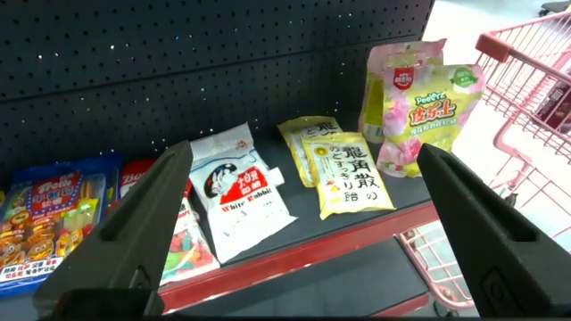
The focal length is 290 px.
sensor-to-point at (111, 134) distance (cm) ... 54.6
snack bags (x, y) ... (343, 174)
